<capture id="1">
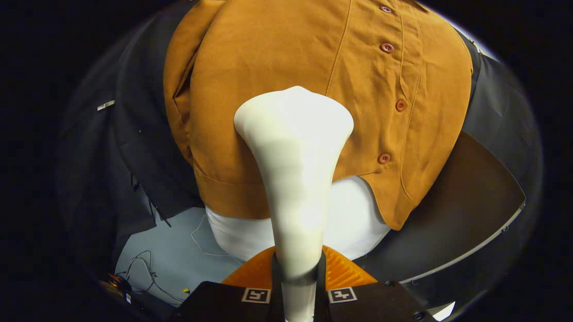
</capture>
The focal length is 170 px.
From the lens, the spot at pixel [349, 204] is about 201 mm away.
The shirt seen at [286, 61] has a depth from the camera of 130 mm.
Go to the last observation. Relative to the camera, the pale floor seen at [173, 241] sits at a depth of 870 mm.
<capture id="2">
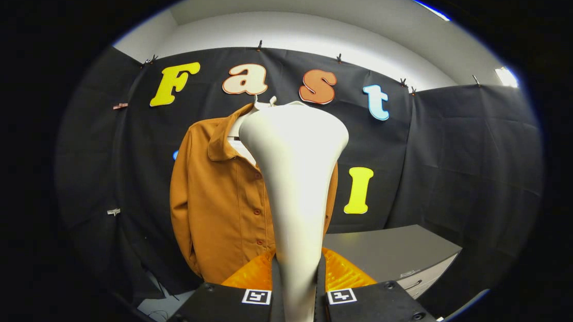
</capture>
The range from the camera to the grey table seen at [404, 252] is 353 mm.
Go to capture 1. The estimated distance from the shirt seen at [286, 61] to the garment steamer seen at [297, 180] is 123 mm.
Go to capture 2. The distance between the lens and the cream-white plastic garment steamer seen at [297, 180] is 105 mm.
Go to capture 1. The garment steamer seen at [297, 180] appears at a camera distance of 108 mm.
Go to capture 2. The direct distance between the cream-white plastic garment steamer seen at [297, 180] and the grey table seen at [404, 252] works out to 535 mm.
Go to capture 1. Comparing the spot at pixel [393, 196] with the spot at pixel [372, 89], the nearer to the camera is the spot at pixel [372, 89].
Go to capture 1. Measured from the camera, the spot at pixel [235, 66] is 124 mm away.
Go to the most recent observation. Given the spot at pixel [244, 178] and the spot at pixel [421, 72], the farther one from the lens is the spot at pixel [421, 72].
